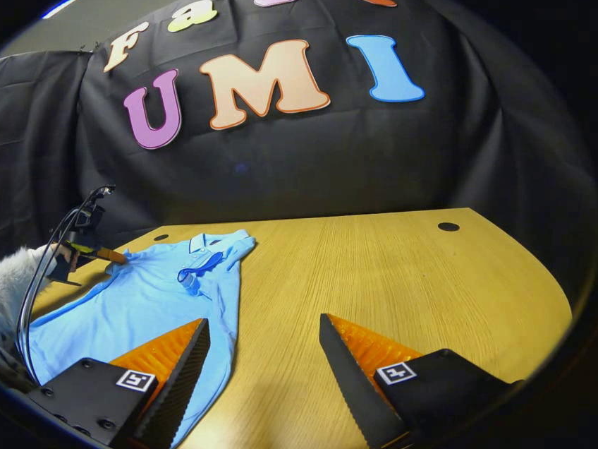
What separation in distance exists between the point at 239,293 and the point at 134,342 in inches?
7.39

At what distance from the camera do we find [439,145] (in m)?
0.503

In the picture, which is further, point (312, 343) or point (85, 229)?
point (85, 229)

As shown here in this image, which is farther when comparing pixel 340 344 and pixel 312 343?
pixel 312 343

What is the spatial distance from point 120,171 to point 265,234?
70.3 centimetres

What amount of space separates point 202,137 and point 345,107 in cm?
43.5

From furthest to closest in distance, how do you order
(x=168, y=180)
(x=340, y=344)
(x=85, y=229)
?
(x=168, y=180)
(x=85, y=229)
(x=340, y=344)

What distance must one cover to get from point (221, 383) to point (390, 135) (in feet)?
2.143

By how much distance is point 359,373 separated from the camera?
0.076 metres

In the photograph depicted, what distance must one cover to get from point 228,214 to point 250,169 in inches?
7.49

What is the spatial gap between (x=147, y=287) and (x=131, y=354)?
1.137 ft

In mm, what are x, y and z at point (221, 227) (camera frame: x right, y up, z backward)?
(-240, -11, -669)

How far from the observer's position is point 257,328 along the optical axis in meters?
0.254

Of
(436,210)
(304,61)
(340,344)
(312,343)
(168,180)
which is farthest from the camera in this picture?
(168,180)

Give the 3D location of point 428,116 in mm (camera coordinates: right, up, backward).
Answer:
(367, 325, -475)

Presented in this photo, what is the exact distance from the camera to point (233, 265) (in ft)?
1.316

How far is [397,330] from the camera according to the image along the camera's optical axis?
21.9cm

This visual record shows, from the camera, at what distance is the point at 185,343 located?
9.5 centimetres

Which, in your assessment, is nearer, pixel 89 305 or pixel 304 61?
pixel 89 305

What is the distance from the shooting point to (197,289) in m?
0.327

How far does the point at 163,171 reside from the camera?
67.2 cm

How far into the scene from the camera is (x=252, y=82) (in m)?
0.515

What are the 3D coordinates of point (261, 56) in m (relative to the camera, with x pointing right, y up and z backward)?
(-0.080, 0.551, -0.477)
